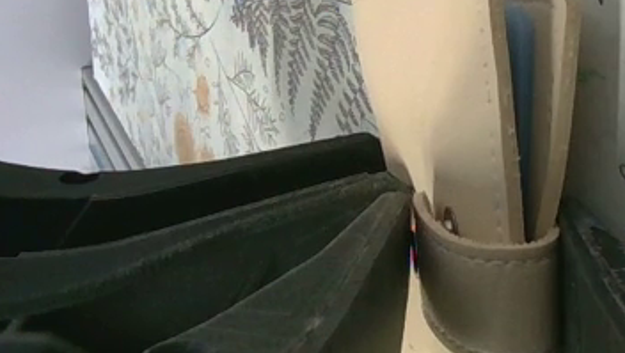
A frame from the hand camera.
(1) Compare the depth of pixel (75, 227) and pixel (432, 144); which is closer to the camera? Tell me briefly.
Solution: That would be pixel (432, 144).
(2) Find the depth of pixel (7, 325). [mm] A rough figure will do. Tell me briefly.
Solution: Roughly 164 mm from the viewpoint.
(3) depth from camera for pixel (395, 180)
[mm] A rough figure will do. Tell me briefly.
Solution: 174 mm or so.
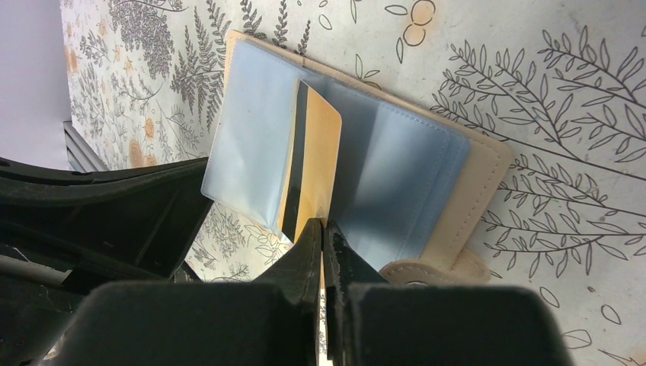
(4) Compare the depth of pixel (81, 87) and pixel (631, 73); which is closer to the camera? Tell me briefly.
Solution: That would be pixel (631, 73).
(5) Find the depth of pixel (599, 305). [mm] A rough figure will do. Tell me briefly.
Solution: Roughly 100 mm from the viewpoint.
(6) depth from camera for pixel (55, 135)
[mm] A rough figure will do. Tell me briefly.
Solution: 545 mm or so.
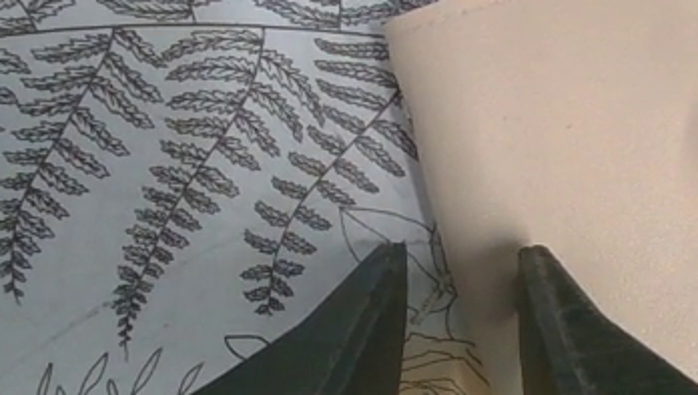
(7) Compare the depth of pixel (566, 329) and pixel (15, 377); which is closer to the camera? Tell me briefly.
Solution: That would be pixel (566, 329).
(8) Find the depth of pixel (299, 123). [mm] A rough figure will do. Tell me briefly.
Solution: Roughly 153 mm from the viewpoint.
(9) depth from camera for pixel (478, 235)
[mm] A rough figure will do. Tell me briefly.
Solution: 148 mm or so.
